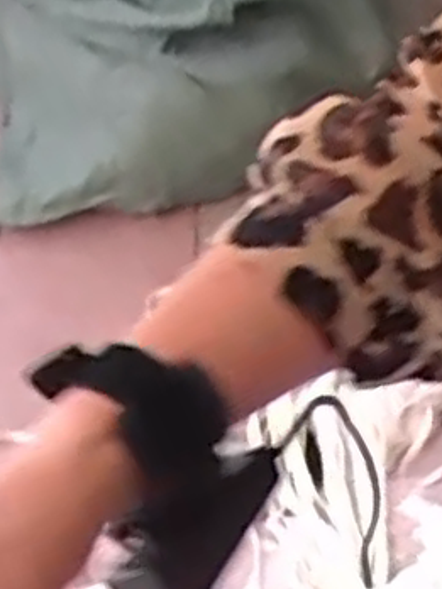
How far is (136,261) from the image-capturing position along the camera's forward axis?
1337mm

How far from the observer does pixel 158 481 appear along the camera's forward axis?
329 millimetres

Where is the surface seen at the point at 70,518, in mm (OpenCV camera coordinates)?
(-44, 65, 307)

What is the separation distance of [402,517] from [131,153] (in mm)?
667

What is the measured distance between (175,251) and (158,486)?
1.034 m

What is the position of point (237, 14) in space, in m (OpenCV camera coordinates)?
(0.019, -0.313, 1.155)

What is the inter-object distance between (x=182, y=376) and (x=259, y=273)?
43mm

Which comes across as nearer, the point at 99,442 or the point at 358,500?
the point at 99,442

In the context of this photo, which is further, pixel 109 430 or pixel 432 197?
pixel 432 197

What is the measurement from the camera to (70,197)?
1.325 metres

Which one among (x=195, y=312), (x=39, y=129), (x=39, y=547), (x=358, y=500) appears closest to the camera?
(x=39, y=547)

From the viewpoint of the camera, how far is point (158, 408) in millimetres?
322

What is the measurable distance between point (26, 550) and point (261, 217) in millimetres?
133

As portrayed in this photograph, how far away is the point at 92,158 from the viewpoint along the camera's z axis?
1.317 meters

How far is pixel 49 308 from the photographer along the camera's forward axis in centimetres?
133.7

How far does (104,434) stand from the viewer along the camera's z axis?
31.5 centimetres

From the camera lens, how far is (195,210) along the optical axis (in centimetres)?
137.0

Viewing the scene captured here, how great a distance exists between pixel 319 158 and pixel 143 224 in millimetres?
990

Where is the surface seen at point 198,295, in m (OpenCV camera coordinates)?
(-0.007, 0.000, 0.337)

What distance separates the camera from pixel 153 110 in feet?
4.264

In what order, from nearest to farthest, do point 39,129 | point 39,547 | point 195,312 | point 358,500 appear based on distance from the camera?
1. point 39,547
2. point 195,312
3. point 358,500
4. point 39,129

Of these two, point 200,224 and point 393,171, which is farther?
point 200,224

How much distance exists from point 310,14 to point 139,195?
1.016 ft
